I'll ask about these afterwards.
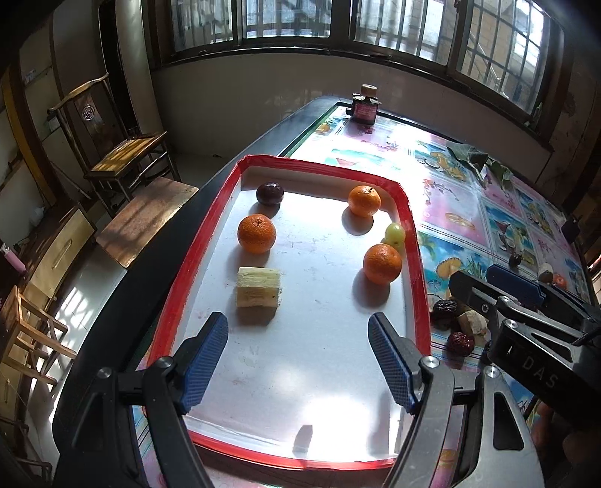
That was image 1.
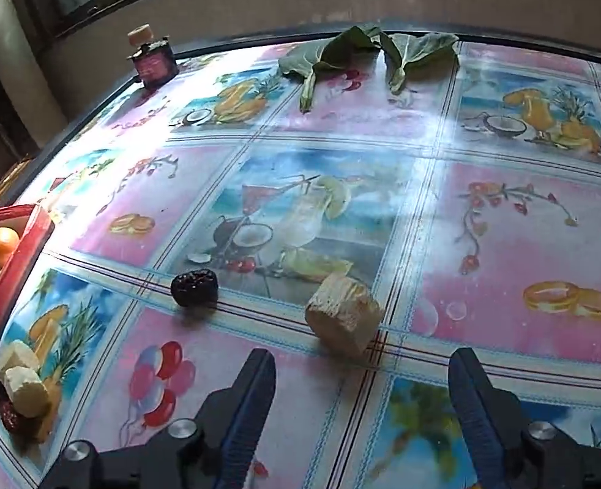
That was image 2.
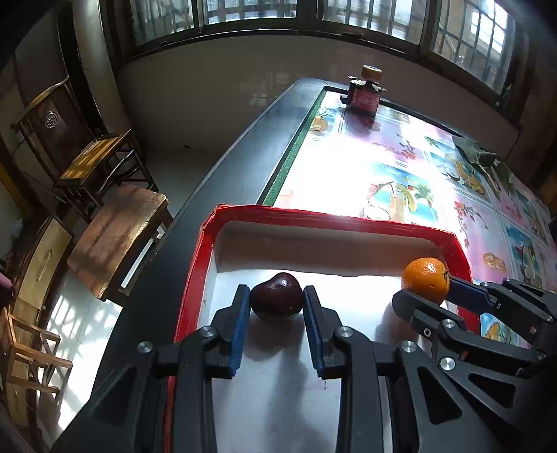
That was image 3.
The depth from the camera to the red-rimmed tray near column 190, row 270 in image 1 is 0.186 meters.
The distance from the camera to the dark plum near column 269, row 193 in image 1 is 0.243 meters.
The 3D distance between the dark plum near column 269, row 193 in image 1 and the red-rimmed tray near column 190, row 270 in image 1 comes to 0.117 meters.
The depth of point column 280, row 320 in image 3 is 0.116 meters.
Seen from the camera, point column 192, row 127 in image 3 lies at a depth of 1.281 meters.
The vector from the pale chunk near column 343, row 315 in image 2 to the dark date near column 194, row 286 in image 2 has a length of 0.087 meters.
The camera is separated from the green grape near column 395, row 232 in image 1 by 0.228 meters.
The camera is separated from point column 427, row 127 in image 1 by 0.467 meters.
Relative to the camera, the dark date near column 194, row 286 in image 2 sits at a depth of 0.190 meters.
